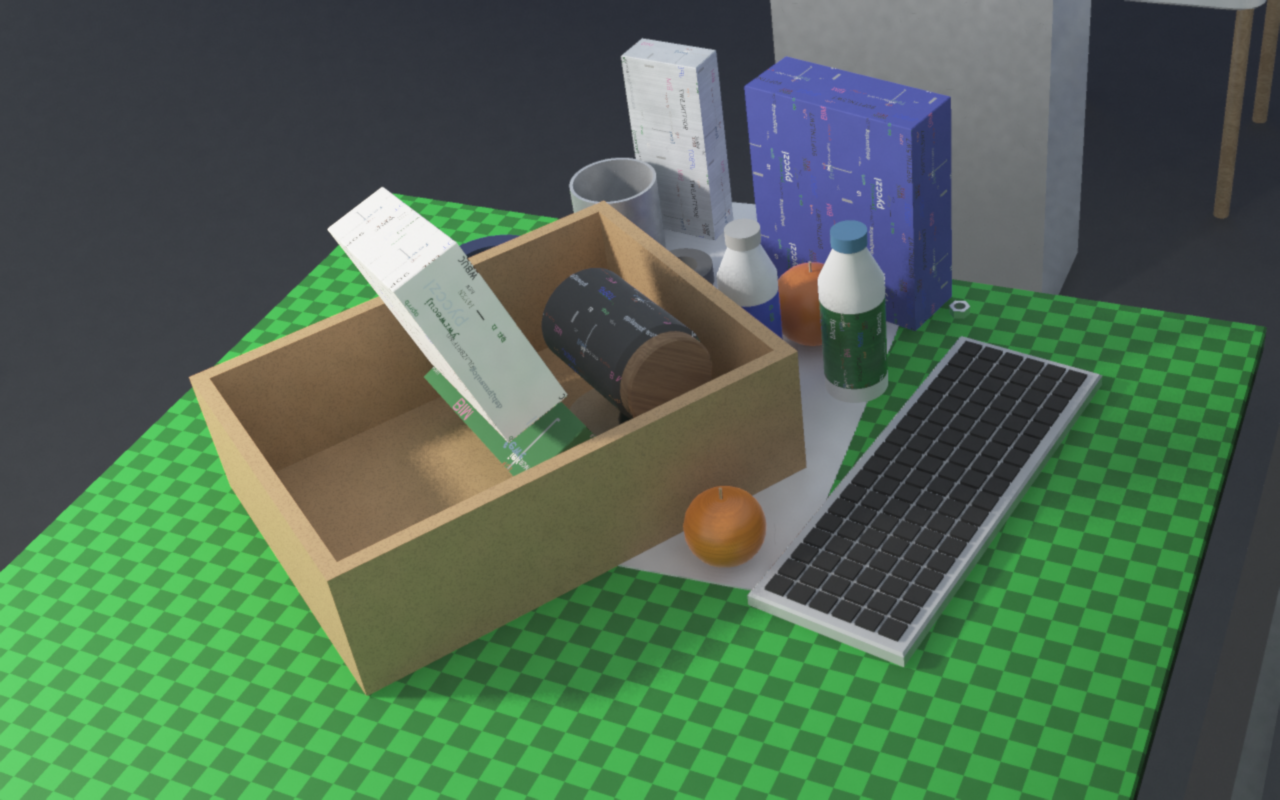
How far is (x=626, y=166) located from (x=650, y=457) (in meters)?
0.46

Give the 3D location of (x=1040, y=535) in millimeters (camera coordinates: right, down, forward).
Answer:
(306, 104, 1218)

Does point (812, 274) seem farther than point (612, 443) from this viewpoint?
Yes

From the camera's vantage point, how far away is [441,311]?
112.7 cm

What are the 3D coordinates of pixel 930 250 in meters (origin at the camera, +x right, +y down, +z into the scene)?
(0.257, -0.132, 1.406)

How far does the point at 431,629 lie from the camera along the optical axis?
1.18 m

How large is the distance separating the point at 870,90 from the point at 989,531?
40.4 cm

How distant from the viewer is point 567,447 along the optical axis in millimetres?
1239

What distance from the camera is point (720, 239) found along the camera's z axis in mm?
1595

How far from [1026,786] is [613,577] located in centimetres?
35.7

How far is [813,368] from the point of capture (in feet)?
4.63

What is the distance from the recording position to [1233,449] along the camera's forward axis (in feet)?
4.21

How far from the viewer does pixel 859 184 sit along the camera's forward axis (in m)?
1.38

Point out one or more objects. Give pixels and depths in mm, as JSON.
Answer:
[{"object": "bottle", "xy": [853, 317], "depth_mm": 1311}, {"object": "box", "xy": [681, 133], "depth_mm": 1533}]

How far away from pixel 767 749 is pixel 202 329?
2356 millimetres

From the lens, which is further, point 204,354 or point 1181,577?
point 204,354

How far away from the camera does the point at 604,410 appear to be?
54.78 inches

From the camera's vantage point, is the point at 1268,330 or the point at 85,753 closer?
the point at 85,753
